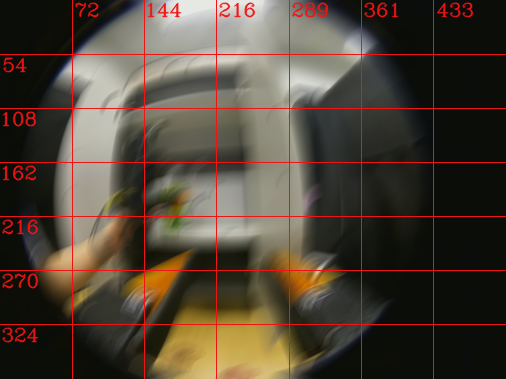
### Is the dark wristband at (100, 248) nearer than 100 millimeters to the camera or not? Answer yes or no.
no

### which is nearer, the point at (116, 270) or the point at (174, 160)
the point at (116, 270)

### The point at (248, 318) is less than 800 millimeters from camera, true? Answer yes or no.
yes

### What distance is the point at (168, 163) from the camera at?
751 millimeters

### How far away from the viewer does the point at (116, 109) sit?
351 millimeters

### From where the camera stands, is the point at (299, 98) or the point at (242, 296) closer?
the point at (242, 296)

